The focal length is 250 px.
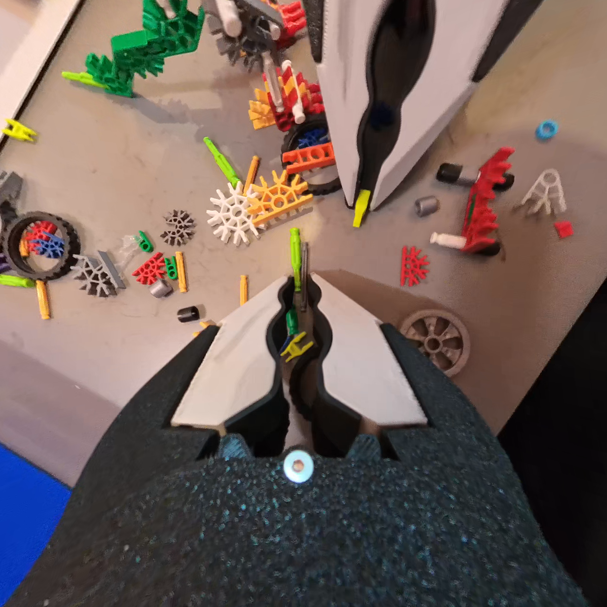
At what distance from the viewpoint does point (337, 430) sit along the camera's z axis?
72mm

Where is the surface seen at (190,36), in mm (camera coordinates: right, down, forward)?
(-55, -129, 123)

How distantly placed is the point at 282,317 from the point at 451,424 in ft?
0.210

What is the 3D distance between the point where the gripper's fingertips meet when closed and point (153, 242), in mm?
100

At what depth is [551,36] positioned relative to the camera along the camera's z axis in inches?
5.75

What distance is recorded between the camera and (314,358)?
15.1cm

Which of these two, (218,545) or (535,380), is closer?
(218,545)

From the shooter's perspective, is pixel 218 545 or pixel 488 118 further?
pixel 488 118

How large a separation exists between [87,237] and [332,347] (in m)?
0.183

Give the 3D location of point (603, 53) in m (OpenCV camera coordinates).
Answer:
(0.168, -0.140, 0.143)

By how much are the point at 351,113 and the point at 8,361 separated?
256 millimetres

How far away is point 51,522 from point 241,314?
162 mm

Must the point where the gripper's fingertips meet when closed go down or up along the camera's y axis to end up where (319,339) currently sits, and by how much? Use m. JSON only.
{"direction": "down", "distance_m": 0.031}

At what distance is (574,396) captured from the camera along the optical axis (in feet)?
0.406

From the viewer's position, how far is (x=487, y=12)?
85mm

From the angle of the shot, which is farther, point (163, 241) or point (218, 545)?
point (163, 241)

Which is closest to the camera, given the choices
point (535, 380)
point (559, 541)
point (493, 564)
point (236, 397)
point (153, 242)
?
point (493, 564)

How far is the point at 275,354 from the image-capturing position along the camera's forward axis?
0.089 m

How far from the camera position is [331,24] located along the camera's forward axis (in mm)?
98

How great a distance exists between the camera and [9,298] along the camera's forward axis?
0.171 m

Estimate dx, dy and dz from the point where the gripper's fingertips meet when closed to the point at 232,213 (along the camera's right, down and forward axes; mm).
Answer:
(-43, -39, 3)

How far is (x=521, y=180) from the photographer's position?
0.145 meters

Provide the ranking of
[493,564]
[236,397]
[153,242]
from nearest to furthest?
[493,564], [236,397], [153,242]

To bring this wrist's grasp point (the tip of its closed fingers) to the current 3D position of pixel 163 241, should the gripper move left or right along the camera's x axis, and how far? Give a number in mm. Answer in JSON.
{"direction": "left", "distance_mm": 88}

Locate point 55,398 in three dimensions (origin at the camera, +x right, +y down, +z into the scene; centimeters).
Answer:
(-16.0, 6.1, 16.4)

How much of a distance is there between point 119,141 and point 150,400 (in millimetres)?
187

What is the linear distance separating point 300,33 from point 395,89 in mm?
71
